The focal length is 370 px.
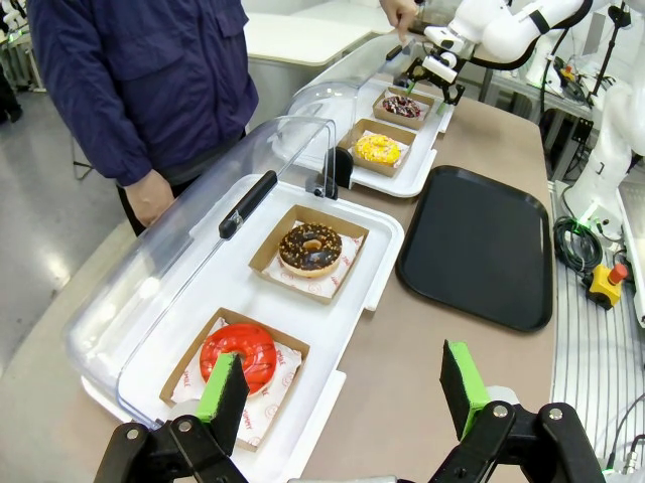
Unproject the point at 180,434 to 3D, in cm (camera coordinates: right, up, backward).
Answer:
(-4.0, -5.3, -8.9)

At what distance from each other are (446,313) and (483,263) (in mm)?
131

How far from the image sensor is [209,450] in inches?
3.30

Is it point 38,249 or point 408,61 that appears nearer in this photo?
point 408,61

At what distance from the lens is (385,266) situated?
52.6 centimetres

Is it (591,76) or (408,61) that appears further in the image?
(591,76)

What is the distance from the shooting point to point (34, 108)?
272.1 cm

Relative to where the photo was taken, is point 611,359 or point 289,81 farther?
point 289,81

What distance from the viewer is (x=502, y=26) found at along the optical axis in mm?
584

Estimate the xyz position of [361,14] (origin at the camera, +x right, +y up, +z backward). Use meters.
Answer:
(0.202, 1.205, -1.620)

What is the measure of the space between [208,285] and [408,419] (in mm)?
328

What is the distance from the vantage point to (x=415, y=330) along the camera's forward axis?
0.48 meters

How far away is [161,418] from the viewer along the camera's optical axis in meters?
0.38

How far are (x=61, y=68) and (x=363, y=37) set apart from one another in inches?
48.98

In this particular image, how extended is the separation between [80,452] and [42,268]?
5.380 feet

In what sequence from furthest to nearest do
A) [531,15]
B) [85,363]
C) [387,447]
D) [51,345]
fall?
[51,345], [531,15], [387,447], [85,363]

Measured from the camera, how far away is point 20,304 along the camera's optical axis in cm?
134.2

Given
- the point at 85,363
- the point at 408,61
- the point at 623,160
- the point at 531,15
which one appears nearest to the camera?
the point at 85,363

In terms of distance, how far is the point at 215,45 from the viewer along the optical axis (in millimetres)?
575

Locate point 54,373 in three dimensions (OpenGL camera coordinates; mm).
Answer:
(-1056, -502, -1106)

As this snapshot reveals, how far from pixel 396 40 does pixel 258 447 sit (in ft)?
3.03

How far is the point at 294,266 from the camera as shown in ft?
1.66

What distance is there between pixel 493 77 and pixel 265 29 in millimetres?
1044
